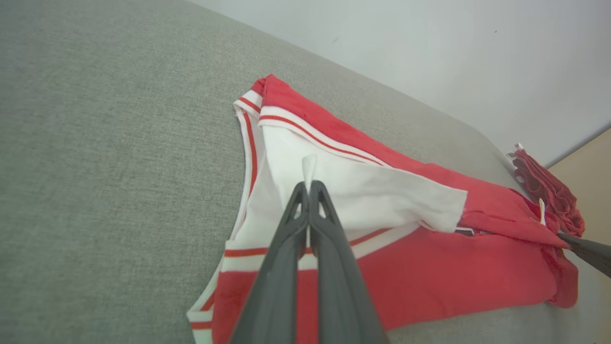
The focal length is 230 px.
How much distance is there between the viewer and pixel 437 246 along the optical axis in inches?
8.16

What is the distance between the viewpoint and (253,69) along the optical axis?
0.801 ft

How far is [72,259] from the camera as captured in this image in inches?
4.04

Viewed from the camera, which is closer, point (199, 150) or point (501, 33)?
point (199, 150)

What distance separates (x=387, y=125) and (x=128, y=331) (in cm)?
31.5

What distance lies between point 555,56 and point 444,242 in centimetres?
88.1

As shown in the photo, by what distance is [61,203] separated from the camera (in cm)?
11.0

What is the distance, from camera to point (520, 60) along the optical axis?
65.0 centimetres

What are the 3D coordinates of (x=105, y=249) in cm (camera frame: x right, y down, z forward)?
(-9.9, 3.3, 11.0)

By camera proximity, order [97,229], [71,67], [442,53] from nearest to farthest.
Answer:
[97,229] < [71,67] < [442,53]

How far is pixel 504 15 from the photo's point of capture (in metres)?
0.549

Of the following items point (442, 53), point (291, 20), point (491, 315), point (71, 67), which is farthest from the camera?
point (442, 53)

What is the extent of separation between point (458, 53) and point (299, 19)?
17.51 inches

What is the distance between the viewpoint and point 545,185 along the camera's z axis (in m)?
0.403

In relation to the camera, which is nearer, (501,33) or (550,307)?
(550,307)

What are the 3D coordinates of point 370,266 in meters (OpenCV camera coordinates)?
(0.046, 0.061, 0.165)

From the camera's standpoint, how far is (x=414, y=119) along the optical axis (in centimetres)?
37.2

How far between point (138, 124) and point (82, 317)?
111 millimetres

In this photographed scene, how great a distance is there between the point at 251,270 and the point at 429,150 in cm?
29.4

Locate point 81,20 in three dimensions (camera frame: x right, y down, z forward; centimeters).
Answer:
(-19.0, -13.7, 18.2)

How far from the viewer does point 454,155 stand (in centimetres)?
35.0

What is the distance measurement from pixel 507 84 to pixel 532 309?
2.498ft

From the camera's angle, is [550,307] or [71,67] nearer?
[71,67]
